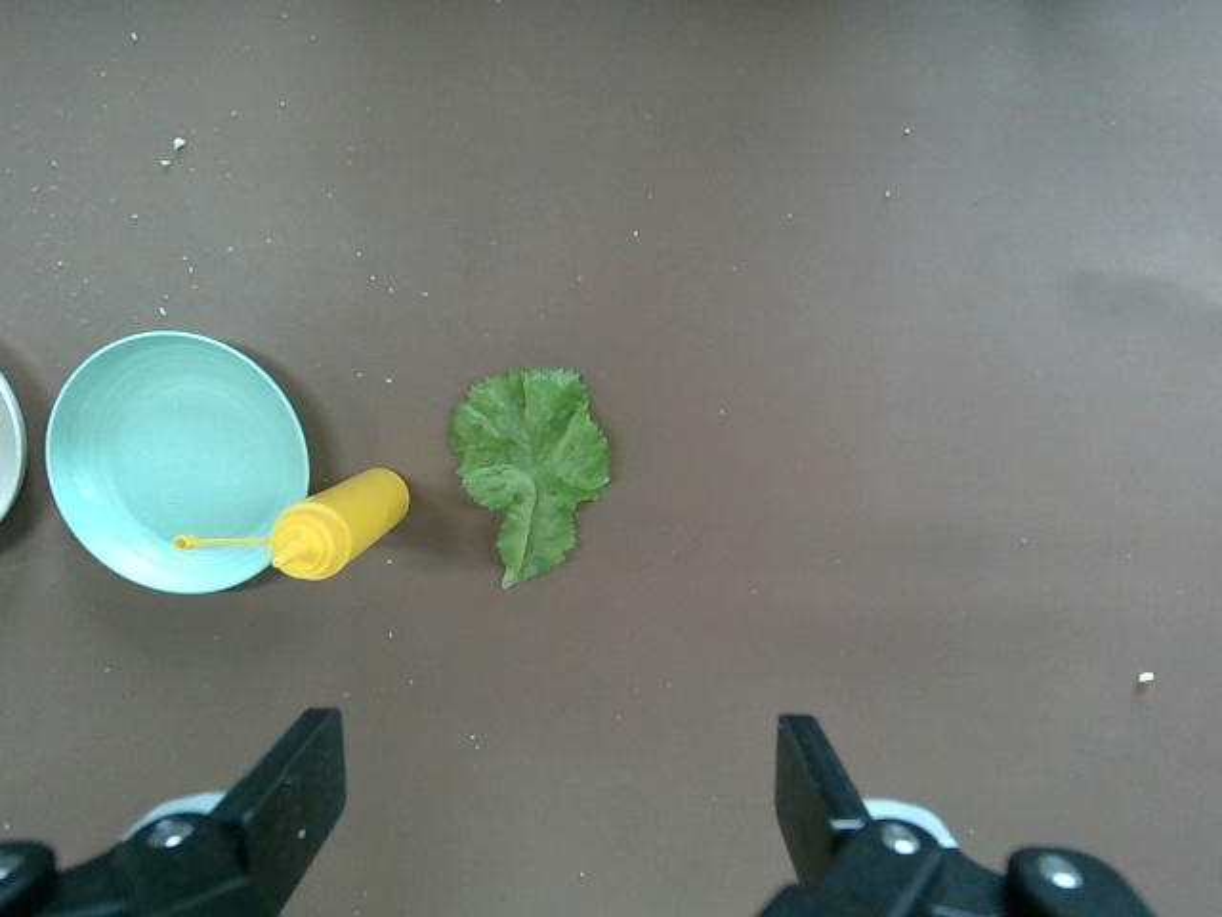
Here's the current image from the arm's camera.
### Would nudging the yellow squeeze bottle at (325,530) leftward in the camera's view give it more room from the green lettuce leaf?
yes

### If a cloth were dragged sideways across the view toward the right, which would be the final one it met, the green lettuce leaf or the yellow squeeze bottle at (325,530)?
the green lettuce leaf

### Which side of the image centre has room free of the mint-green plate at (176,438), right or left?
right

